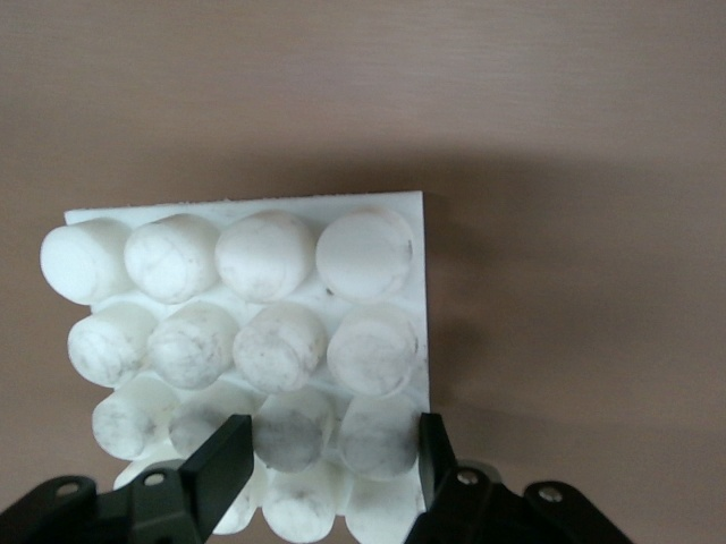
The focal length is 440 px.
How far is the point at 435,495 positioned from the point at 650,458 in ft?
0.328

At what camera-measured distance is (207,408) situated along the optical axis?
0.144 metres

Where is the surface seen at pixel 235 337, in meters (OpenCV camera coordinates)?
(-0.042, 0.021, 0.142)

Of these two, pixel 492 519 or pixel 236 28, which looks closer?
pixel 492 519

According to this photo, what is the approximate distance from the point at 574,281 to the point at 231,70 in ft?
0.430

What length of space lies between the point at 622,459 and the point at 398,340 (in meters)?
0.107

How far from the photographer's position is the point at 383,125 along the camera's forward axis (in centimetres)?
13.8

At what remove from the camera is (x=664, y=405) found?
0.151 metres

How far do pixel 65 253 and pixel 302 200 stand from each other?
75 millimetres

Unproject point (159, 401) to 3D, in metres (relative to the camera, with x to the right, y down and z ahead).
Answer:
(-0.071, 0.044, 0.149)

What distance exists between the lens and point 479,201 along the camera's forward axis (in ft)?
0.464

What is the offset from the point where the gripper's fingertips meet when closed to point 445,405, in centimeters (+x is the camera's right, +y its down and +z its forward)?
(4.1, -1.0, 0.2)

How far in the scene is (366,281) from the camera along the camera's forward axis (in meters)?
0.117

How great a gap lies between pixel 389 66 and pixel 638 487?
17.4cm

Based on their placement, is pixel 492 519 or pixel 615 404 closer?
pixel 492 519

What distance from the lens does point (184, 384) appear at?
0.461 feet

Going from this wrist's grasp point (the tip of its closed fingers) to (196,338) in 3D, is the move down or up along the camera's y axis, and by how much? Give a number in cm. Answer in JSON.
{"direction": "up", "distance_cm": 4.0}

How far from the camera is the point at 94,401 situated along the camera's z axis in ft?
0.637

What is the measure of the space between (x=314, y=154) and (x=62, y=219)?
10.4 centimetres

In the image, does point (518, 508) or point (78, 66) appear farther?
point (78, 66)

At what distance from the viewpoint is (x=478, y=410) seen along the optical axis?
16.5cm

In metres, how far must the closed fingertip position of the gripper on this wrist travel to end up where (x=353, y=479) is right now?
0.018

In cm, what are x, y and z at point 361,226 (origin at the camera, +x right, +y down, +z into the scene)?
(-0.1, -1.3, 11.5)

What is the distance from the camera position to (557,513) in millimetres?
97

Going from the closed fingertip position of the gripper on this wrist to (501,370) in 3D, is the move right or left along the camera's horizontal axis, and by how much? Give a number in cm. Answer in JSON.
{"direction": "right", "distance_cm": 6.0}
